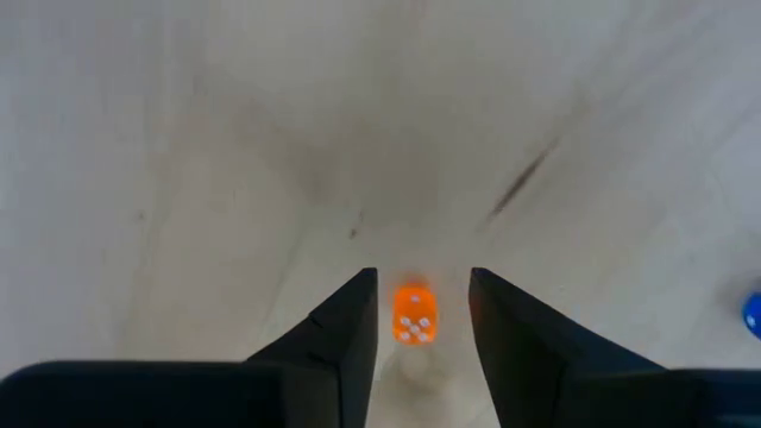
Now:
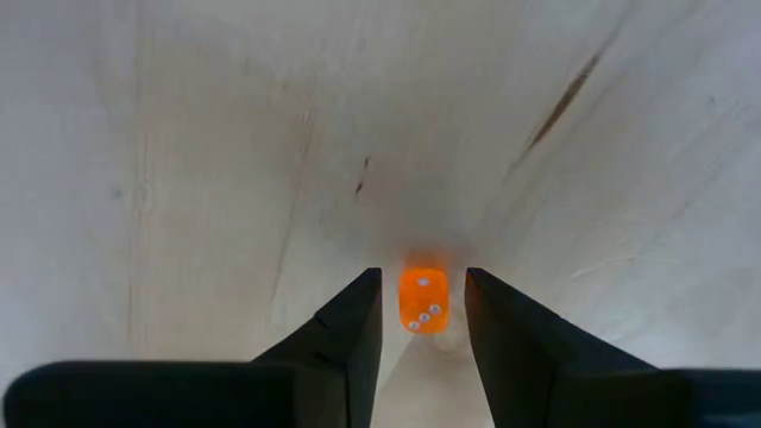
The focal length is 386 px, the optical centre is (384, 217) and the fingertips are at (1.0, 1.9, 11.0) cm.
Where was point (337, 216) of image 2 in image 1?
[332, 252]
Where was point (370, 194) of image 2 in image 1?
[363, 237]
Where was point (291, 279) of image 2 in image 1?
[286, 302]
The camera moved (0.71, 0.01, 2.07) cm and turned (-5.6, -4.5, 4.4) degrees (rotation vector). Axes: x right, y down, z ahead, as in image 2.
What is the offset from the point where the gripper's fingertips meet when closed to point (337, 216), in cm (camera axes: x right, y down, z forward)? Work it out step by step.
Same point in image 1: (332, 252)
Lens distortion: small
Corrected for the turn = (332, 252) rotated by (5.6, 4.5, -4.4) degrees = (364, 217)
Disparity in x = 364 − 337 = 27 px
Pixels from centre = 364 − 384 = -20 px
Depth = (focal length × move right − pixels from centre × move ahead) / disparity = (386 × 0.71 − (-20) × 2.07) / 27 = (274.06 − (-41.4)) / 27 = 315.46 / 27 = 11.7 cm
Right of the camera = (x − centre x) × depth / focal length = (337 − 384) × 11.7 / 386 = -1.4 cm
Down from the camera = (y − centre y) × depth / focal length = (216 − 217) × 11.7 / 386 = 0.0 cm
From the fingertips = (right, down, depth) − fingertips = (-1.4, 0.0, 11.7) − (1.0, 1.9, 11.0) = (-2.4, -1.9, 0.7) cm
Between the fingers? maybe
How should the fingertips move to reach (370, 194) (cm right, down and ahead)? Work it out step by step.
Same point in image 1: (363, 237)
Lens distortion: small
Corrected for the turn = (363, 237) rotated by (5.6, 4.5, -4.4) degrees = (393, 200)
Disparity in x = 393 − 370 = 23 px
Pixels from centre = 393 − 384 = 9 px
Depth = (focal length × move right − pixels from centre × move ahead) / disparity = (386 × 0.71 − 9 × 2.07) / 23 = (274.06 − 18.63) / 23 = 255.43 / 23 = 11.1 cm
Right of the camera = (x − centre x) × depth / focal length = (370 − 384) × 11.1 / 386 = -0.4 cm
Down from the camera = (y − centre y) × depth / focal length = (194 − 217) × 11.1 / 386 = -0.7 cm
From the fingertips = (right, down, depth) − fingertips = (-0.4, -0.7, 11.1) − (1.0, 1.9, 11.0) = (-1.4, -2.6, 0.1) cm
Between the fingers? no
